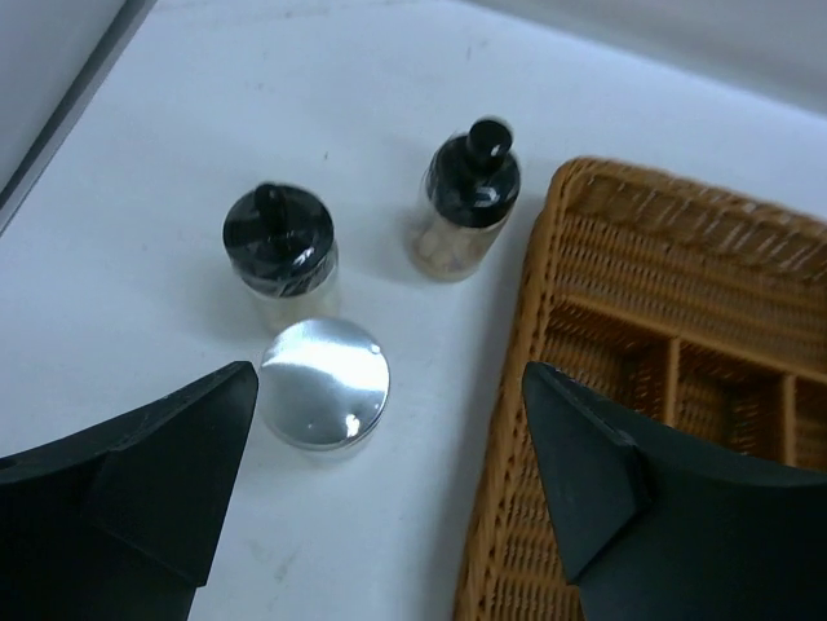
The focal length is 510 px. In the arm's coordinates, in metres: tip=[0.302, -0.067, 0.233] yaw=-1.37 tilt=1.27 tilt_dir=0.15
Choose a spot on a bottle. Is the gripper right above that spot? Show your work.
Bottle: pixel (469, 193)
Spot straight below the gripper: (367, 420)
Error right in the picture ≈ 0.060 m
Error up in the picture ≈ 0.142 m
Picture right, in the arm's axes = (cos(yaw), sin(yaw)) = (cos(-1.37), sin(-1.37)) = (0.199, -0.980)
Picture up, in the arm's axes = (-sin(yaw), cos(yaw)) = (0.980, 0.199)
Move = error right * picture right + error up * picture up = 0.060 * (0.199, -0.980) + 0.142 * (0.980, 0.199) = (0.151, -0.031) m
Target = tip + move = (0.302, -0.067) + (0.151, -0.031) = (0.453, -0.098) m
Length of the move = sqrt(0.151^2 + (-0.031)^2) = 0.154 m
Lined up (within 0.02 m)? 0.154 >= 0.02, so no
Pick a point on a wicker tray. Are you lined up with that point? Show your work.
Wicker tray: pixel (673, 291)
Spot straight below the gripper: (367, 420)
Error right in the picture ≈ 0.257 m
Error up in the picture ≈ 0.131 m
Picture right, in the arm's axes = (cos(yaw), sin(yaw)) = (cos(-1.37), sin(-1.37)) = (0.199, -0.980)
Picture up, in the arm's axes = (-sin(yaw), cos(yaw)) = (0.980, 0.199)
Move = error right * picture right + error up * picture up = 0.257 * (0.199, -0.980) + 0.131 * (0.980, 0.199) = (0.180, -0.226) m
Target = tip + move = (0.302, -0.067) + (0.180, -0.226) = (0.482, -0.293) m
Length of the move = sqrt(0.180^2 + (-0.226)^2) = 0.289 m
Lined up (within 0.02 m)? 0.289 >= 0.02, so no
